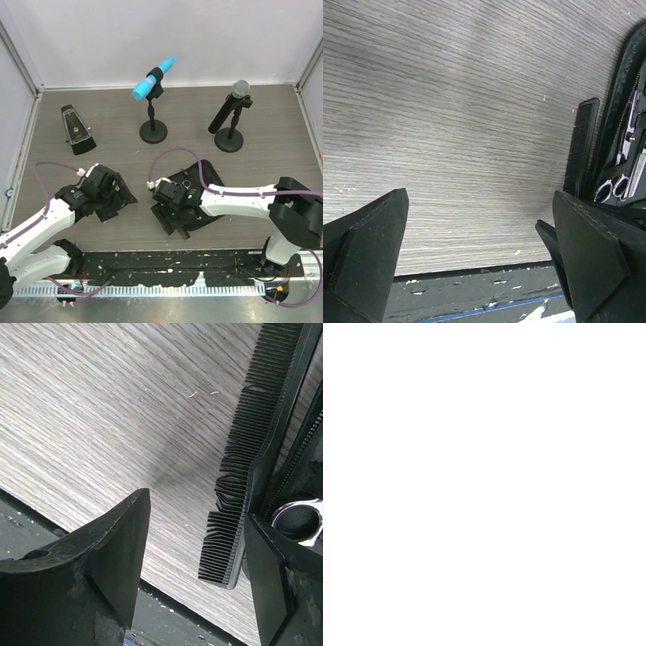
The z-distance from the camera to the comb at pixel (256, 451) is 0.13 metres.
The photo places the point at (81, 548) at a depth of 0.09 metres.
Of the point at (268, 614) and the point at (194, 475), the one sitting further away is the point at (194, 475).
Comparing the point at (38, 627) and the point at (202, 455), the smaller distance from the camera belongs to the point at (38, 627).
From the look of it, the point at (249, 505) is 0.14 metres from the camera.
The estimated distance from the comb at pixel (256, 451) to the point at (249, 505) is 0.03 metres.
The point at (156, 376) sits 0.13 metres from the camera.
